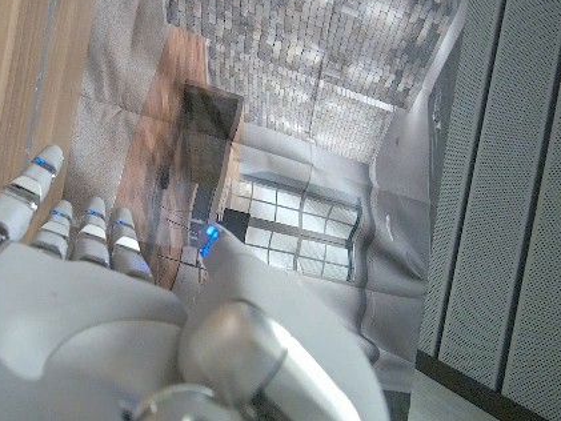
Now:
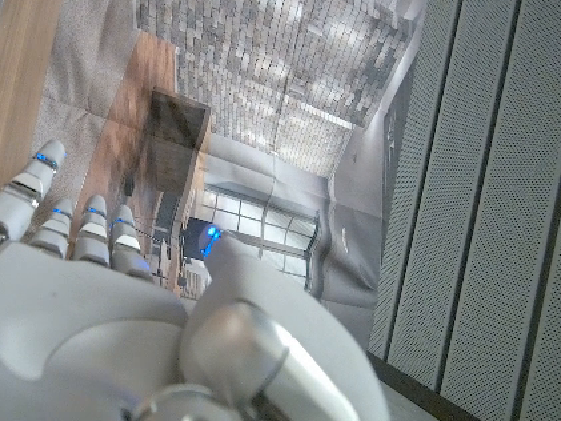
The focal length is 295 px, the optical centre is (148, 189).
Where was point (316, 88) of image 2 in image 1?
[353, 71]
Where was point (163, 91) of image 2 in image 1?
[195, 84]
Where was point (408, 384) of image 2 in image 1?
[461, 382]
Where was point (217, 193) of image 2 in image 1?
[253, 184]
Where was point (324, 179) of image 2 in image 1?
[364, 164]
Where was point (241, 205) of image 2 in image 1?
[278, 195]
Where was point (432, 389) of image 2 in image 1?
[491, 388]
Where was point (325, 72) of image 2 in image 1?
[362, 54]
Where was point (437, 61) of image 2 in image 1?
[485, 35]
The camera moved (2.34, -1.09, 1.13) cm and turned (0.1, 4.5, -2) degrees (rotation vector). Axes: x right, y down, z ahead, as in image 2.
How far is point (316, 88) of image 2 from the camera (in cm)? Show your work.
Match in image 1: (353, 71)
Lens distortion: small, but non-square pixels can throw off triangulation
Depth by eye: about 65.6 cm
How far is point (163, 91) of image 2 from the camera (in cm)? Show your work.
Match in image 1: (195, 84)
Lens distortion: small, but non-square pixels can throw off triangulation
Depth by eye: about 56.4 cm
